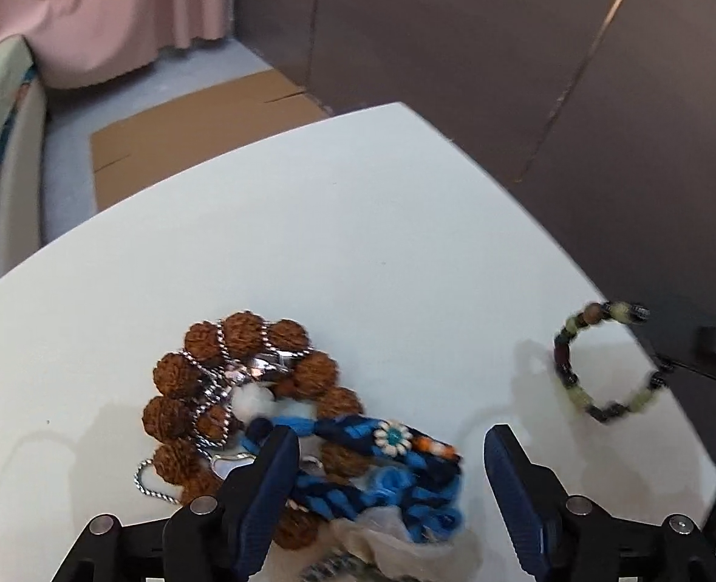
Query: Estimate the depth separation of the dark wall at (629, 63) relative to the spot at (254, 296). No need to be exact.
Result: 0.16 m.
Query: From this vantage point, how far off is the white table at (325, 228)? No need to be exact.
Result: 0.19 m.
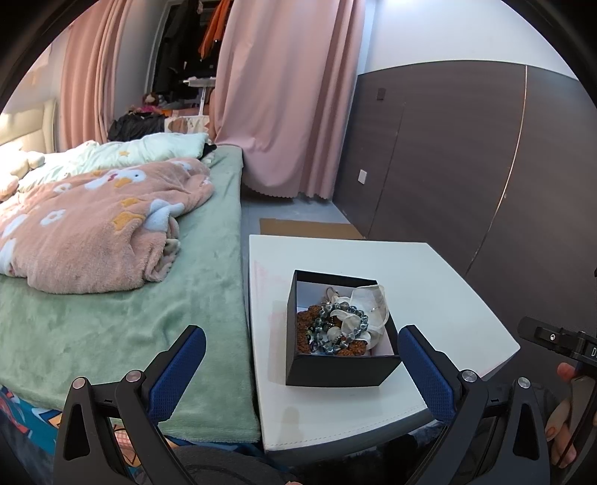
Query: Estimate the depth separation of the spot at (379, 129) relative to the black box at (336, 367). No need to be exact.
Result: 1.04 m.
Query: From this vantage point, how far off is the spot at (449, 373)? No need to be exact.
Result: 0.06 m.
